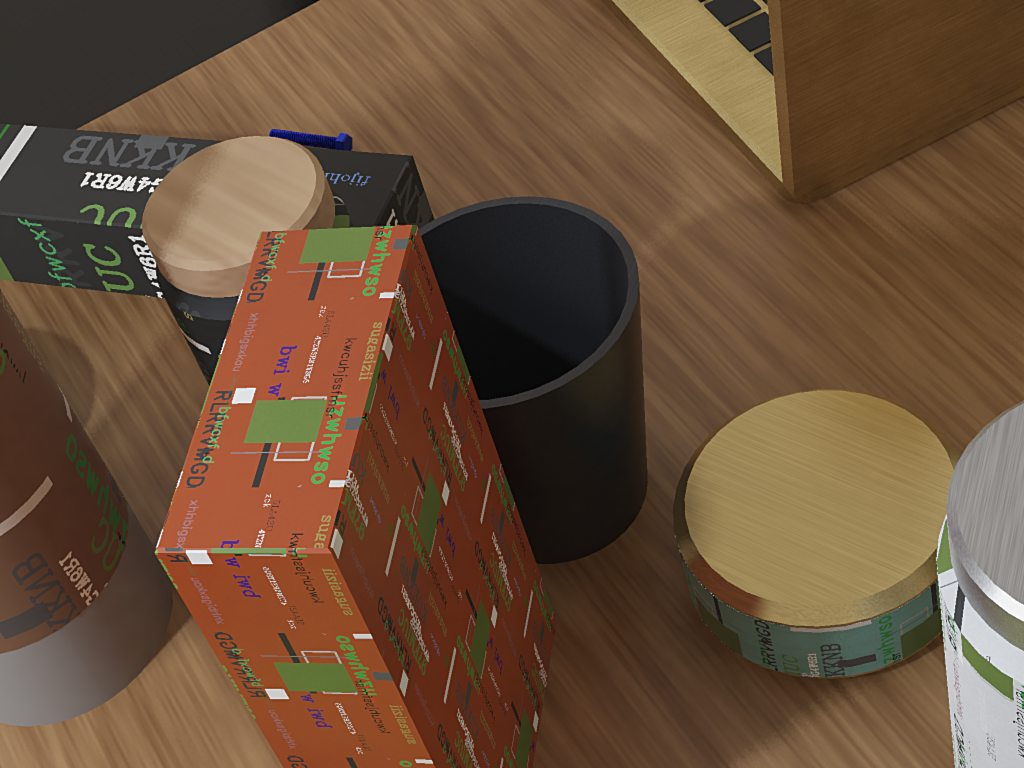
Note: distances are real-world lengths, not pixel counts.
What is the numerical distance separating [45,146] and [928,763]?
1.321 feet

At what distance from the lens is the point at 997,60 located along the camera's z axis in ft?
2.180

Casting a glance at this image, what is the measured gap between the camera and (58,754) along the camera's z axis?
0.592m

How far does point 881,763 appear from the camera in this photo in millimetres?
530

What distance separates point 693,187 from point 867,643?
218 mm

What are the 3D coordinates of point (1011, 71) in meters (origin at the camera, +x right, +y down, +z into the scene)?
(0.174, -0.109, 0.672)

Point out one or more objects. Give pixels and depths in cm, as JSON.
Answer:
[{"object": "cup", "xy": [534, 330], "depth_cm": 60.7}, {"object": "box", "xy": [359, 520], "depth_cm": 41.6}]

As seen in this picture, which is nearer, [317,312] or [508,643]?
[317,312]

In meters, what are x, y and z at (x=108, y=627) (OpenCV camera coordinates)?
(-0.123, 0.074, 0.586)

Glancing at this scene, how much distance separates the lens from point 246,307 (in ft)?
1.482

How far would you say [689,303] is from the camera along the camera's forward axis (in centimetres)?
65.8

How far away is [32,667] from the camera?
0.578 m

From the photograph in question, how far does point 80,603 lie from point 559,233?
0.590 feet

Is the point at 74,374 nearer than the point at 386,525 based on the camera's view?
No

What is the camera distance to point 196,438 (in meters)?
0.427

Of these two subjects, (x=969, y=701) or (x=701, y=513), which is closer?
(x=969, y=701)

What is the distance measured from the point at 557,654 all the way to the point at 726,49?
0.261 meters

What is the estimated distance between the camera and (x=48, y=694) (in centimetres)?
58.8
